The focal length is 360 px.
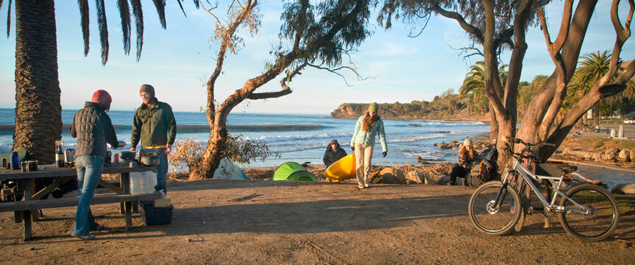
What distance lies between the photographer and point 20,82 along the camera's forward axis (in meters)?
6.40

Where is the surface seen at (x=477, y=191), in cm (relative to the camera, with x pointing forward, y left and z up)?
(446, -197, -73)

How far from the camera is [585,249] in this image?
3.93m

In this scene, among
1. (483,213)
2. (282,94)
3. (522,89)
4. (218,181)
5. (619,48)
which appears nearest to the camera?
(483,213)

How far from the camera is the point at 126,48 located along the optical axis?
906cm

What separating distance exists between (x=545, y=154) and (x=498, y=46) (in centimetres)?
333

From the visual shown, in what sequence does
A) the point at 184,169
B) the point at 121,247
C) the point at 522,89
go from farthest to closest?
1. the point at 522,89
2. the point at 184,169
3. the point at 121,247

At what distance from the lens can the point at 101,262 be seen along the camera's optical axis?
3.46m

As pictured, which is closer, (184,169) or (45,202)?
(45,202)

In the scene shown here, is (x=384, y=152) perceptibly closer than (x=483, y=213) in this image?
No

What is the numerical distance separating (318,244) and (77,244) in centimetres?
263

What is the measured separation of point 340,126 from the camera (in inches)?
2446

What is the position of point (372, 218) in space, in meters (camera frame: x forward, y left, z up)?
(5.07, -0.78, -1.22)

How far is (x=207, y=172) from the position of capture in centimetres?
973

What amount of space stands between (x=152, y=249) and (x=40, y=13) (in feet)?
18.4

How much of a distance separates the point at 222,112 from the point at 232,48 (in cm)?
187

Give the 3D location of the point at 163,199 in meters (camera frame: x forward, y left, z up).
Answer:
(4.54, 1.93, -0.85)

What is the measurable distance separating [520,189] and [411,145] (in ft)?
71.7

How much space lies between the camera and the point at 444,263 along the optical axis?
11.8 feet

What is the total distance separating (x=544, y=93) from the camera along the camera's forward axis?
270 inches

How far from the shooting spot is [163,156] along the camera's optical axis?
5.05 m

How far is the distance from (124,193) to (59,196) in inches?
59.3

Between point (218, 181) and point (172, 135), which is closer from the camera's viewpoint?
point (172, 135)
